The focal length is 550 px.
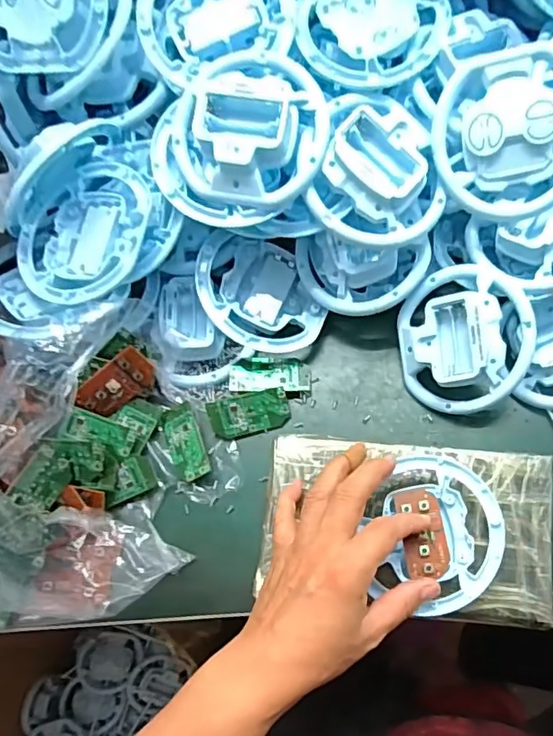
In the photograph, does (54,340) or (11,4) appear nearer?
(54,340)

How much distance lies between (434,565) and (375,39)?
0.362 metres

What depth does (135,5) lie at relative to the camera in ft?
1.543

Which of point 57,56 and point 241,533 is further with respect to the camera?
point 57,56

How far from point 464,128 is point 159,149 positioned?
20.7cm

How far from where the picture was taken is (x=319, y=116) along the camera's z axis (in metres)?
0.414

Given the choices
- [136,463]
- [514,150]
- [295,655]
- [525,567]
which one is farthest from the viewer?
[136,463]

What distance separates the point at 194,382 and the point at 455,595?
0.256 metres

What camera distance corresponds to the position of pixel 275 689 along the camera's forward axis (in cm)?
27.3

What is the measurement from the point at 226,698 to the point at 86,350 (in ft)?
0.759

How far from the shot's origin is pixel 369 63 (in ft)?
1.402

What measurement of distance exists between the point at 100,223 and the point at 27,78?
0.446ft

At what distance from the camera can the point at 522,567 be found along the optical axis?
13.34 inches

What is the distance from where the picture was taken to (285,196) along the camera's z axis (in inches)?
16.12

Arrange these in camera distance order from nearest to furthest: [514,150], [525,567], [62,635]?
[525,567]
[514,150]
[62,635]

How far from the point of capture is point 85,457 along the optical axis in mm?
422

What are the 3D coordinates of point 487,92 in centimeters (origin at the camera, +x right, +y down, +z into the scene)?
(14.4, -17.5, 39.9)

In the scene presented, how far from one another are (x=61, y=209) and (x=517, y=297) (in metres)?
0.333

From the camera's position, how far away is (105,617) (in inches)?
14.91

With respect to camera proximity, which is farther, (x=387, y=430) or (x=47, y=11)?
(x=47, y=11)

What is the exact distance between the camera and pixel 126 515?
1.409 ft

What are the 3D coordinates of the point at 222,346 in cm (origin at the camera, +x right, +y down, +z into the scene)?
(-3.7, -1.0, 46.3)

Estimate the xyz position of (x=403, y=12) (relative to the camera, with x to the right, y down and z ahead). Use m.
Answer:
(0.096, -0.237, 0.442)
